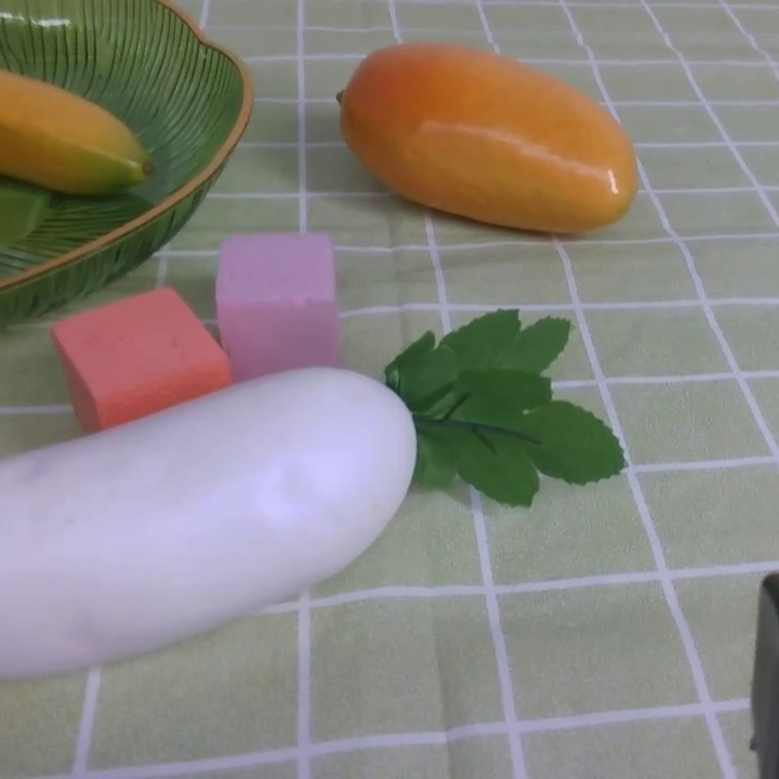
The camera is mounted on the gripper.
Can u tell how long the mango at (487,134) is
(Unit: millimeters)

118 mm end to end.

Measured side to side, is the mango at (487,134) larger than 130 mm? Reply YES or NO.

NO

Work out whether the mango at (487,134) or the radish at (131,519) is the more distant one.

Looks like the mango.

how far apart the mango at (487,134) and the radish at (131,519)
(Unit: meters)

Close to 0.206 m.

